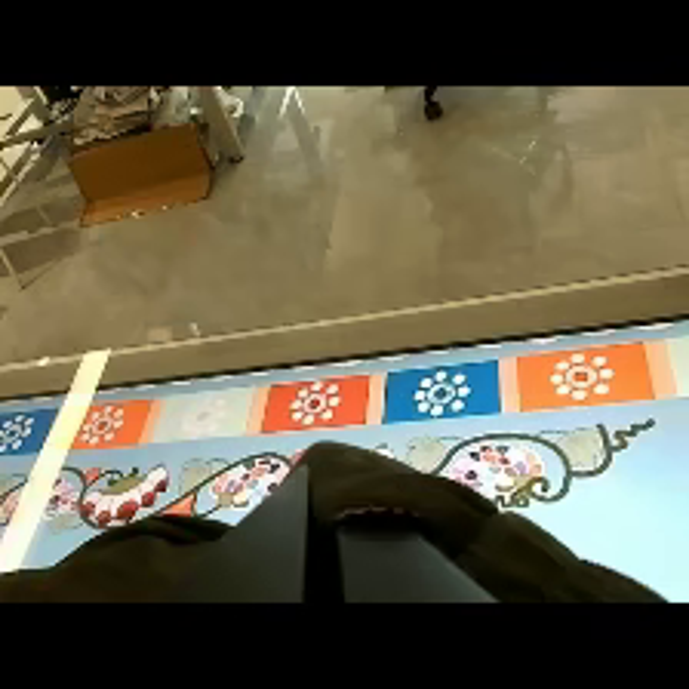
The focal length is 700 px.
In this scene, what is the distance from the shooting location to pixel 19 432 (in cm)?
99.1

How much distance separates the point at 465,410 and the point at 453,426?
0.02 m

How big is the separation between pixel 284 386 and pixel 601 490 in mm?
392

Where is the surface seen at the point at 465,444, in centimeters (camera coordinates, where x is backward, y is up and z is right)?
(-74.1, -6.6, 17.4)

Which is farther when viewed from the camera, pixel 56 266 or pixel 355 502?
pixel 56 266

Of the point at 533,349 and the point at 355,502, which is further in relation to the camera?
the point at 533,349

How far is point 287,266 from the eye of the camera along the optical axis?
96.59 inches

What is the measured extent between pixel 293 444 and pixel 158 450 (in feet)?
0.59

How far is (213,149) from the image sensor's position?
306.2 cm

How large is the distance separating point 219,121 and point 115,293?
933 millimetres

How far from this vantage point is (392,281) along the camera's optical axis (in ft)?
7.36

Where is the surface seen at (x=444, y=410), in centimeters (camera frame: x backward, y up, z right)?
(-78.1, -3.3, 15.9)

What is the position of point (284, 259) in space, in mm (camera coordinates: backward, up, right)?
(-2482, 427, -56)

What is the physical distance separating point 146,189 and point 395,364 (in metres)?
2.51

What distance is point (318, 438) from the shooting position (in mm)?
813

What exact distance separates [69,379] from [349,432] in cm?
45.5

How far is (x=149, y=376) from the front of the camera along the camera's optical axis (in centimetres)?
97.9

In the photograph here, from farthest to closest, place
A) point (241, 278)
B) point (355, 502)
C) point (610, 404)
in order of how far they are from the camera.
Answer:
point (241, 278), point (610, 404), point (355, 502)

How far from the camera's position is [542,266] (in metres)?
2.09

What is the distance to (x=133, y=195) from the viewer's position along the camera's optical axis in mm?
3095

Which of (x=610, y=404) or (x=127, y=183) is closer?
(x=610, y=404)

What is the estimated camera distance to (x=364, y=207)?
2.60m

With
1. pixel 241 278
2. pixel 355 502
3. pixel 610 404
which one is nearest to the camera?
pixel 355 502
